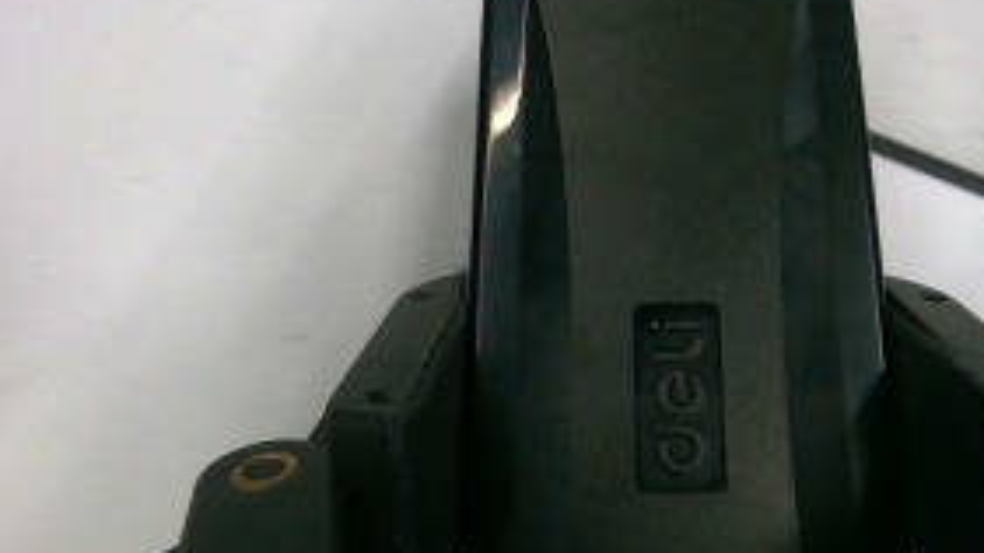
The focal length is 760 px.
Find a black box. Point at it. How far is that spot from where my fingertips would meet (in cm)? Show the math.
Where the fingertips would meet: pixel (667, 334), depth ≈ 11.4 cm
Black box: pixel (674, 320), depth ≈ 8.1 cm
Forward = object depth - fingertip depth = 8.1 - 11.4 = -3.3 cm
Right of the fingertips ≈ -0.2 cm
Down from the fingertips ≈ -0.4 cm
Distance = sqrt(forward^2 + right^2 + down^2) = sqrt((-3.3)^2 + (-0.2)^2 + (-0.4)^2) = 3.3 cm
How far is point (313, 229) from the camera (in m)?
0.137
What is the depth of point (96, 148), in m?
0.145
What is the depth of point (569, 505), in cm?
7.7
